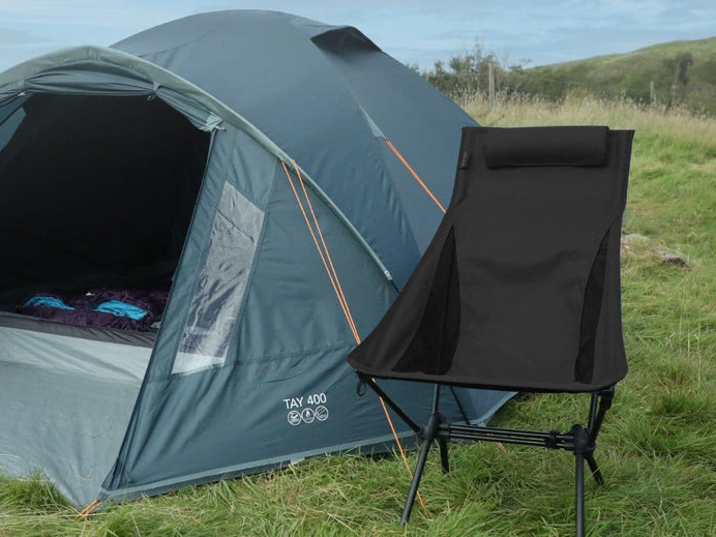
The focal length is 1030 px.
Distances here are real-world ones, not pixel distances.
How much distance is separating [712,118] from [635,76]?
30.3 meters

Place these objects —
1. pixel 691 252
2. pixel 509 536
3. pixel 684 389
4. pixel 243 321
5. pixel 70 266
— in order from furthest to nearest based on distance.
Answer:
pixel 691 252 > pixel 70 266 > pixel 684 389 > pixel 243 321 > pixel 509 536

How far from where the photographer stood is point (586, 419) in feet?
12.7

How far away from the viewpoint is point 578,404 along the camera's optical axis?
4.00 m

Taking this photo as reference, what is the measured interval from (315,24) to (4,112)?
4.53ft

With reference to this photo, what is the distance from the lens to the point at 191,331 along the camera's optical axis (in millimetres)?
3293

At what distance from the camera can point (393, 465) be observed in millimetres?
3261

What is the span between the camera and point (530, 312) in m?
3.20

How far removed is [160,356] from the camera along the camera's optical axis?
320 cm

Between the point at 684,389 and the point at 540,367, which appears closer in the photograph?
the point at 540,367

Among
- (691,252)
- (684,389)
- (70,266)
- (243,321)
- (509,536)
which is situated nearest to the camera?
(509,536)

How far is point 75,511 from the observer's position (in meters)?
2.89

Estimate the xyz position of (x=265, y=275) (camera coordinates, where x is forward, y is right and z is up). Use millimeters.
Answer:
(3414, -309, -24)

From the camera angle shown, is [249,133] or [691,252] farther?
[691,252]

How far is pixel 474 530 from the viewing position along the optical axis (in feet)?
9.32

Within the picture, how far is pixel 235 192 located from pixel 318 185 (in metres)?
0.28

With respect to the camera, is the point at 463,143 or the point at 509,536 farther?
the point at 463,143

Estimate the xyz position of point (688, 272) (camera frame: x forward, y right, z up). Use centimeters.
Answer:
(643, 196, -2)

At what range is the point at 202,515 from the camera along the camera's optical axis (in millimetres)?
2882

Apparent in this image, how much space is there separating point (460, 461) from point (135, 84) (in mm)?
1690

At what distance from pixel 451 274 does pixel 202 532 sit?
43.7 inches

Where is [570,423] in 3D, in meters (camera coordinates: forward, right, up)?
(3.80, 0.75, -0.55)

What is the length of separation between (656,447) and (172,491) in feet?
5.45
